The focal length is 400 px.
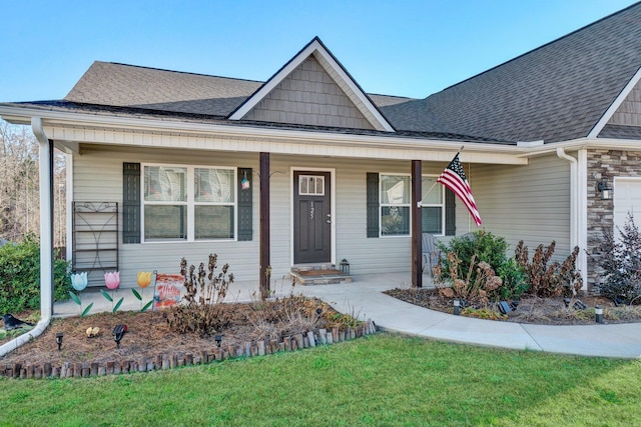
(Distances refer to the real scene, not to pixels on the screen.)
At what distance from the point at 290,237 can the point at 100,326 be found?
405cm

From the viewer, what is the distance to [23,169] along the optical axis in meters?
17.0

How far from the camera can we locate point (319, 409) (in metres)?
2.89

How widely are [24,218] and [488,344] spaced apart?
18.3 metres

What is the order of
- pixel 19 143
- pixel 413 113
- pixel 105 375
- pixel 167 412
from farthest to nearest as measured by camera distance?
pixel 19 143 > pixel 413 113 > pixel 105 375 > pixel 167 412

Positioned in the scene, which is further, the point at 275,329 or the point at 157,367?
the point at 275,329

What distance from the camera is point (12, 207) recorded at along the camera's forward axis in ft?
52.8

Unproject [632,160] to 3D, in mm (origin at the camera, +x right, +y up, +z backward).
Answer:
(5664, 964, -7238)

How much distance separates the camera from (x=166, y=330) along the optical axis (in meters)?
4.54

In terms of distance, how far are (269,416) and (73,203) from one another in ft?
18.8

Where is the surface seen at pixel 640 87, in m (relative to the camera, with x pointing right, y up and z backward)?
(6.06, 2.39, -7.55)

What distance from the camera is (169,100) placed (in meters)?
8.51

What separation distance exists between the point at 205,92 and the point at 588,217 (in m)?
8.21

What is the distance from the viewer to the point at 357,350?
13.4 ft

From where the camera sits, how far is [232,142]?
611 centimetres

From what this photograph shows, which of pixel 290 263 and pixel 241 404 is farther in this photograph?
pixel 290 263

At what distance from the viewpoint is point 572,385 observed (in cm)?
324

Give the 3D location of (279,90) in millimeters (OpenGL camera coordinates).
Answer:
(-830, 2520, -8156)

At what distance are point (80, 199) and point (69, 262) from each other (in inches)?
42.6

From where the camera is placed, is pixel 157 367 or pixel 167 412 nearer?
pixel 167 412

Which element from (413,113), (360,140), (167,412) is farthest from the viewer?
(413,113)

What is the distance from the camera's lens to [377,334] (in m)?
4.65

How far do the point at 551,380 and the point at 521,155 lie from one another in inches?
222
